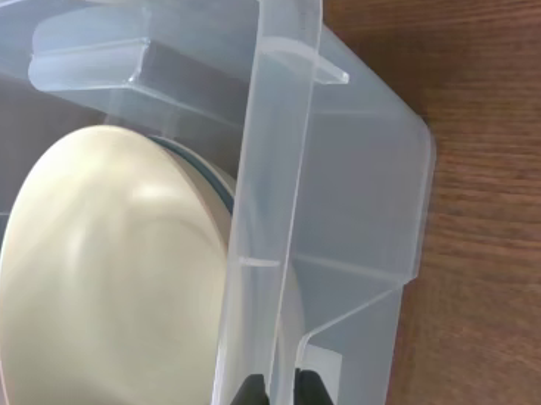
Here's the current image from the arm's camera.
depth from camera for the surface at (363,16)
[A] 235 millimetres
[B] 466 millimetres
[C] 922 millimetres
[A] 235 millimetres

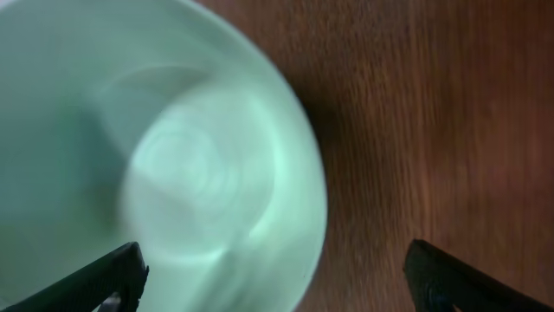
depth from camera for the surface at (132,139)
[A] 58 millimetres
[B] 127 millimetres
[B] 127 millimetres

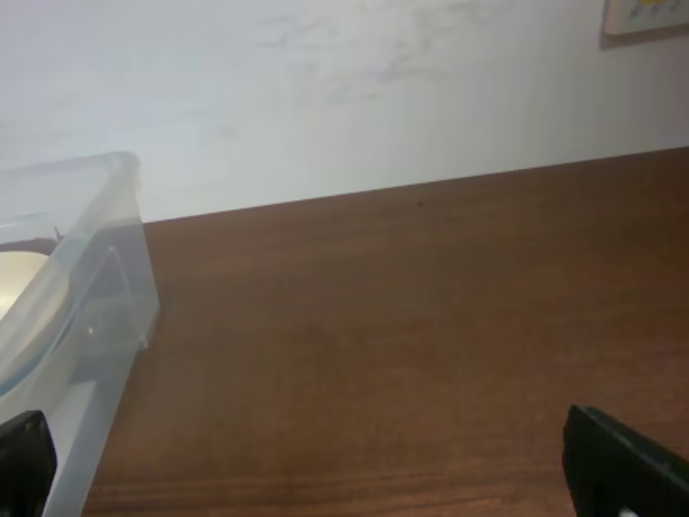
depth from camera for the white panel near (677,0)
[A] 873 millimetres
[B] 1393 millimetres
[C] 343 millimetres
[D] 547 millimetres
[D] 547 millimetres

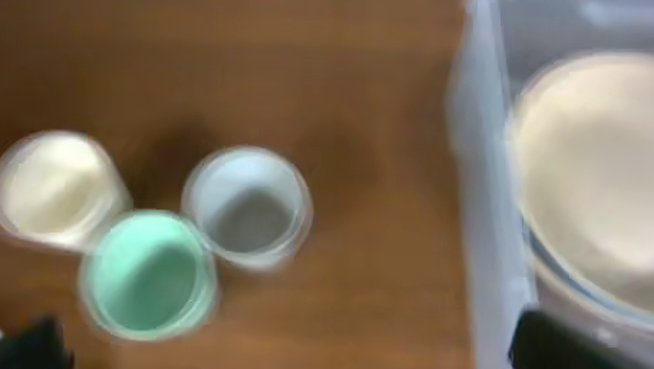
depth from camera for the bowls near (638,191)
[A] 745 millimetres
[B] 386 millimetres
[B] 386 millimetres

